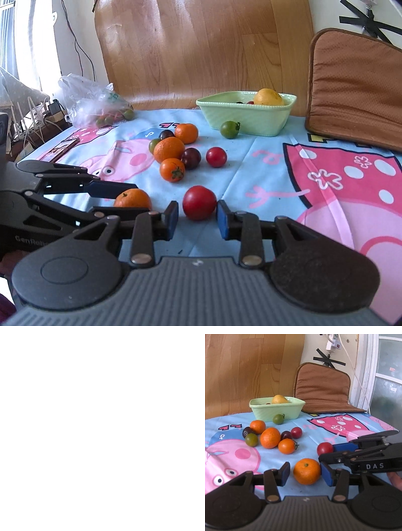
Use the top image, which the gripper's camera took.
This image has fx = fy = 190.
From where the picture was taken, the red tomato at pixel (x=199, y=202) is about 13.8 cm away.
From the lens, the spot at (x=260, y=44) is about 36.2 cm away.
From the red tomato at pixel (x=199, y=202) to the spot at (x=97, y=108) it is 46.6 cm.
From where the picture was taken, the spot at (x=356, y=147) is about 21.3 cm away.
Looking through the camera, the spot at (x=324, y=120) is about 29.8 cm away.
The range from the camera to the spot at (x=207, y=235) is 14.3 cm.
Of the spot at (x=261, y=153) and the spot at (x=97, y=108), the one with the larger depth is the spot at (x=97, y=108).
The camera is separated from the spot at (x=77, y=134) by 47.8 cm.
